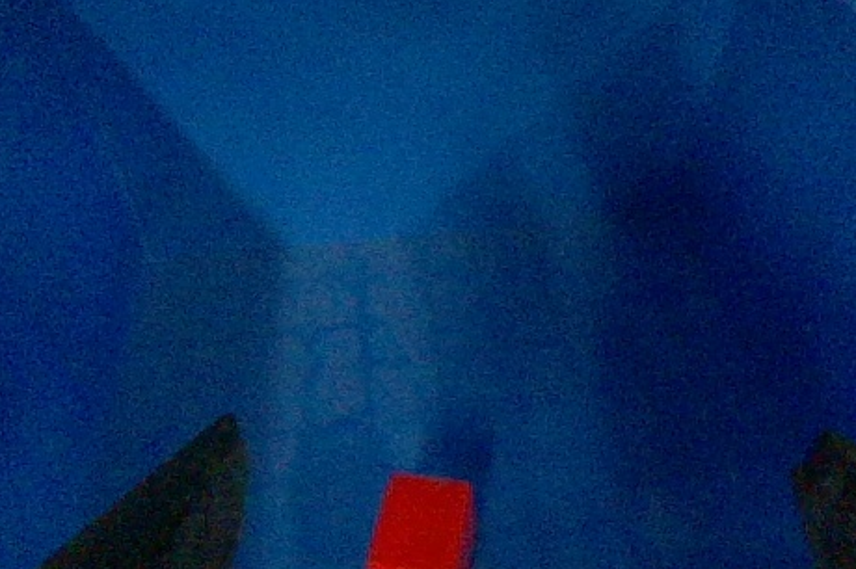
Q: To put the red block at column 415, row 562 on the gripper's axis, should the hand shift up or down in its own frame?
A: The gripper should go down.
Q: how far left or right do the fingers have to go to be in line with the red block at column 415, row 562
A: 2.1cm to the left, more or less.
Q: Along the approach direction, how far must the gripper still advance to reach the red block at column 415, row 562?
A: Roughly 7.9cm.
